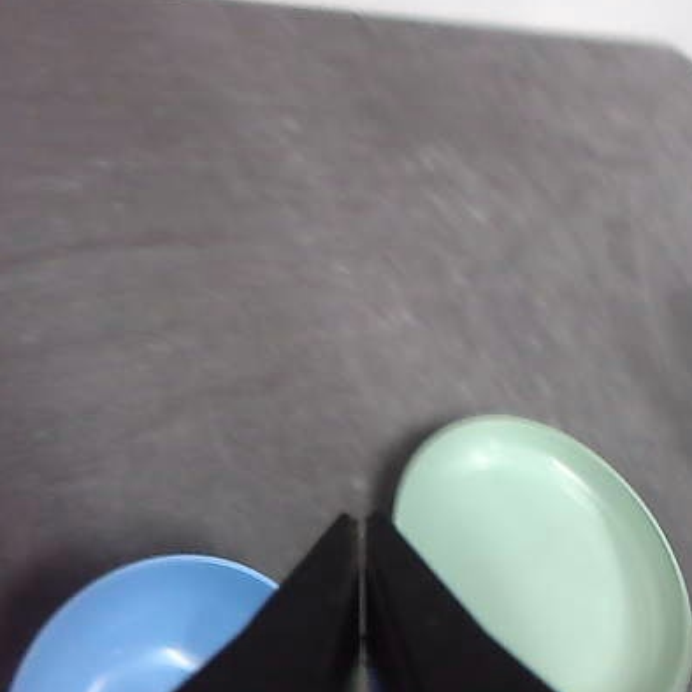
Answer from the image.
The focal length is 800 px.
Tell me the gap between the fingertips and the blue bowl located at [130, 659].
Close to 11 in.
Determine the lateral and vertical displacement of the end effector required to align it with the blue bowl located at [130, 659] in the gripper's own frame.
Move the gripper 4 in left and 8 in down.
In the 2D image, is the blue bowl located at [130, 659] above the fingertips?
No.
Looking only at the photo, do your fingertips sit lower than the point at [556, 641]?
No.
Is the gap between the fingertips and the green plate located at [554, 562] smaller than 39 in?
Yes.
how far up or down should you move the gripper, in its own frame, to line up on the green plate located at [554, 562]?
The gripper should go 9 in down.
